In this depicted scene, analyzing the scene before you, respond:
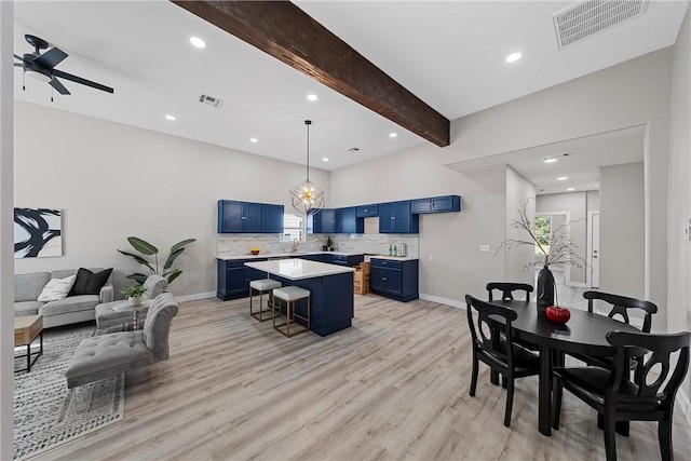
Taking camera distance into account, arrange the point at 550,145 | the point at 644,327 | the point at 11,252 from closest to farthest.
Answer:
the point at 11,252, the point at 644,327, the point at 550,145

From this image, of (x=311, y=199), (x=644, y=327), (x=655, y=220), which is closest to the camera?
(x=644, y=327)

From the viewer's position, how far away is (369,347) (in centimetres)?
325

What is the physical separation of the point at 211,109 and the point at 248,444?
4.34 meters

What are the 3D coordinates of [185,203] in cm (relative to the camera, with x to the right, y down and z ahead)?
(-342, -58, 531)

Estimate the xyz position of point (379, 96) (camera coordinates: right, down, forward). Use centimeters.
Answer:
(40, -159, 295)

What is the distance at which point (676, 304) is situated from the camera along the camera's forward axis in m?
2.26

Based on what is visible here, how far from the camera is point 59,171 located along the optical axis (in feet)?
13.3

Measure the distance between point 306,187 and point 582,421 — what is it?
4177 millimetres

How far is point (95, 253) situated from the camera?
4348mm

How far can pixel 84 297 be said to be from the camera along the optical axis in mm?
3773

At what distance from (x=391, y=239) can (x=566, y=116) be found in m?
3.90

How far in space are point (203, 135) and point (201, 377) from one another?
14.9 ft

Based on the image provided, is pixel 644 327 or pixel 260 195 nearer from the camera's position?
pixel 644 327

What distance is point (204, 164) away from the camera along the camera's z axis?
5547 millimetres

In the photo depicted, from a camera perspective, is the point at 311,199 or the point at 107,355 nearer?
the point at 107,355

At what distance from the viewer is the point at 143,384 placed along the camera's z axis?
7.95 feet

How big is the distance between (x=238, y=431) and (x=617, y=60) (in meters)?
5.13

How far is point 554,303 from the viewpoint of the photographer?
248cm

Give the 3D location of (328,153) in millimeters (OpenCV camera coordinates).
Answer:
(-414, -1898, 6160)

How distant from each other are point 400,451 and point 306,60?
3.21 meters

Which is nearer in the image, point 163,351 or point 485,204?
point 163,351

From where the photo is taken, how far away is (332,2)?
2.09 meters
